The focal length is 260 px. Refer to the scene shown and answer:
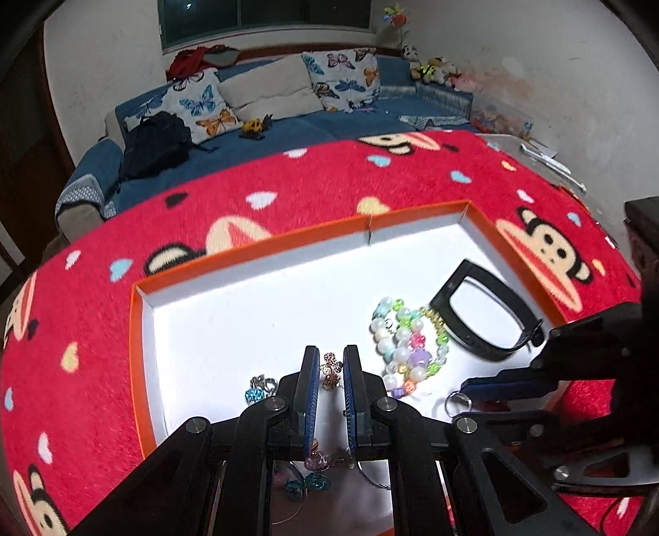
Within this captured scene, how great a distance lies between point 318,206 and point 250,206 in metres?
0.07

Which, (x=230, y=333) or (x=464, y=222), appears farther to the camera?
(x=464, y=222)

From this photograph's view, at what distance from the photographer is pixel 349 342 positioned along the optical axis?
0.536 ft

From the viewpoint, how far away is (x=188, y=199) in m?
0.27

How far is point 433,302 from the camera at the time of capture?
17.7 cm

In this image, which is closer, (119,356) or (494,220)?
(119,356)

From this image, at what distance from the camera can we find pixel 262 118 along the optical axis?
4.150ft

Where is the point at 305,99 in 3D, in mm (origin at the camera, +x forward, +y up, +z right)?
(1393, 1065, -152)

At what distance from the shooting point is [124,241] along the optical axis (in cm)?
22.5

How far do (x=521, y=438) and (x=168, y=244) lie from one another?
304mm

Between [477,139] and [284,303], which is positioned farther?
[477,139]

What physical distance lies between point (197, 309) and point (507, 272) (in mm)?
264

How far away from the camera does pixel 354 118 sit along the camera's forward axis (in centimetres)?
134.6

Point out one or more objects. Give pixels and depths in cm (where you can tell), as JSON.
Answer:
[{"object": "charm bracelet", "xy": [258, 388]}, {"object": "blue sofa", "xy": [290, 129], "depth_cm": 120.5}, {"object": "orange-rimmed white box", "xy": [290, 240], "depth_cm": 18.4}, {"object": "red monkey-print blanket", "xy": [332, 180], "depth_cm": 28.4}, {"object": "black wristband", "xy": [493, 350], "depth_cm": 14.7}, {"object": "small silver ring", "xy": [448, 400]}]

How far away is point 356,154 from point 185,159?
103.3cm

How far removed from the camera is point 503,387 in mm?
113

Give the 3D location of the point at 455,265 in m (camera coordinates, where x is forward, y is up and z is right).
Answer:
(0.211, 0.003, 0.110)

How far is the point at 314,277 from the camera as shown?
0.19 meters
